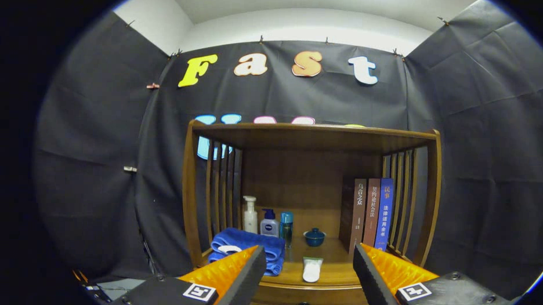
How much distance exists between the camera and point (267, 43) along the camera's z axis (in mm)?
1277

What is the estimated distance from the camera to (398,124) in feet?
3.241

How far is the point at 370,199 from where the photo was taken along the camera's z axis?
1.519 feet

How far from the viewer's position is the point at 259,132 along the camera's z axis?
417 millimetres

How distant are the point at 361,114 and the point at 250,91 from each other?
71.2 cm

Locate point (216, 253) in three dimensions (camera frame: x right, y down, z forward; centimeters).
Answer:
(-14.5, 26.5, 37.7)

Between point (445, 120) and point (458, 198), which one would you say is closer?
point (458, 198)

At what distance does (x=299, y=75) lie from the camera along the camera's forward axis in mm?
1161

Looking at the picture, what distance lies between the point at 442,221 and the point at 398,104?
0.890m

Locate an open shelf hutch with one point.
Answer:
[312,138]

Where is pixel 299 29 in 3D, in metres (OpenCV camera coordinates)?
(0.160, -1.244, 1.325)

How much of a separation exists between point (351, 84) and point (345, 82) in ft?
0.138

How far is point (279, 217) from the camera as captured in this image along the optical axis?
0.655 m

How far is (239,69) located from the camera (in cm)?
122.4

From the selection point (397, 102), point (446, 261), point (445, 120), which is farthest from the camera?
point (397, 102)

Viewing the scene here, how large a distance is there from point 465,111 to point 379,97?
1.923ft

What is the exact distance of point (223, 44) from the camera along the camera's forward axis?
1.327m

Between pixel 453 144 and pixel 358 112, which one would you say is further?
pixel 358 112
